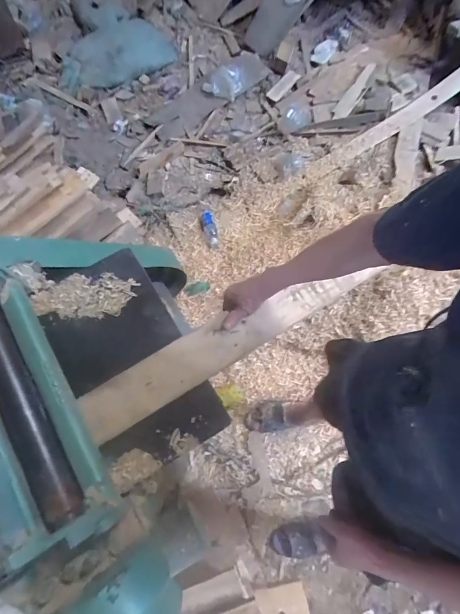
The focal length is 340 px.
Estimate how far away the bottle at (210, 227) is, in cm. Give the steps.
Endpoints: (204, 211), (215, 247)
Actual size: about 16.6 cm
Size in the image = sqrt((215 - 204)^2 + (247 - 211)^2) = 38 px
Distance = focal length * actual size / size in the image = 340 * 16.6 / 38 = 148.5 cm
